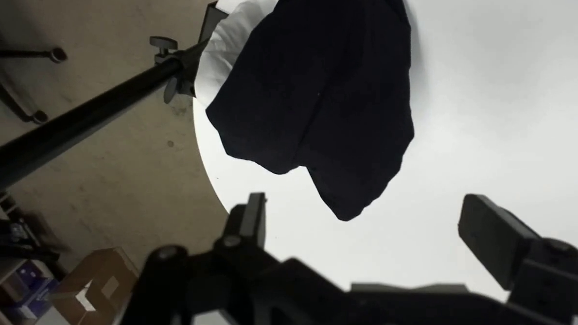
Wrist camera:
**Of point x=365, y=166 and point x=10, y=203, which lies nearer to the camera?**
point x=365, y=166

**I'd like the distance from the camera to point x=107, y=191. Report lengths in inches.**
82.7 inches

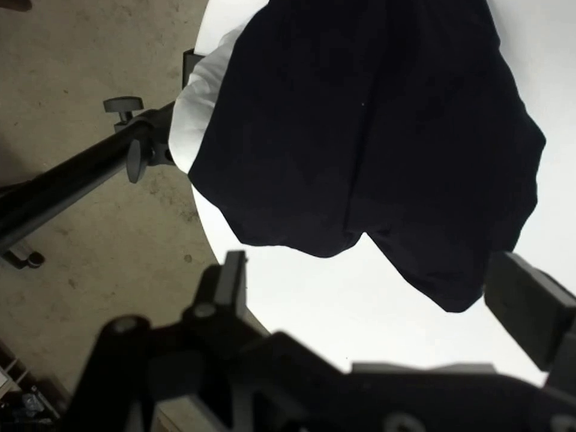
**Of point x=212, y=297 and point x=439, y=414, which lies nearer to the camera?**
point x=439, y=414

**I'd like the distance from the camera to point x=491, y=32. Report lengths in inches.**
13.8 inches

